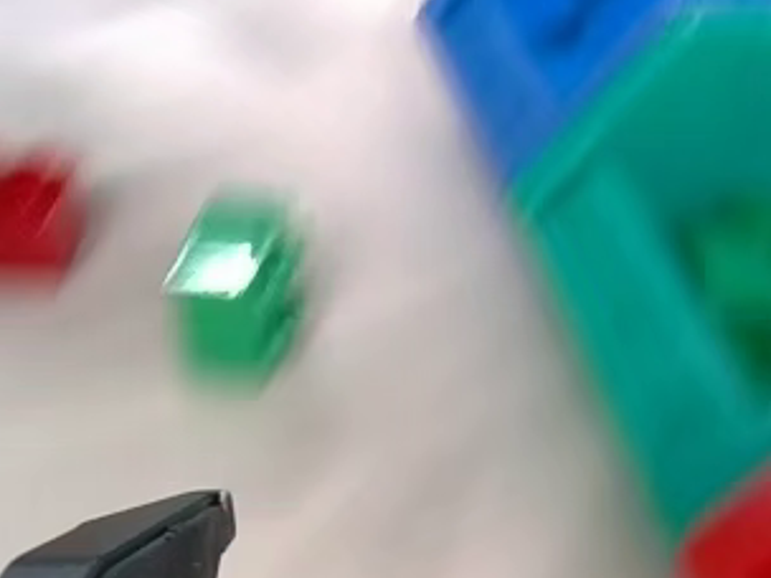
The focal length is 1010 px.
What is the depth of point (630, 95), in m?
0.23
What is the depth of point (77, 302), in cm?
24.9
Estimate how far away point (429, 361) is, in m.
0.24
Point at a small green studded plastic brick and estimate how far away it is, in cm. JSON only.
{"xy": [234, 287], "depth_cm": 21.5}
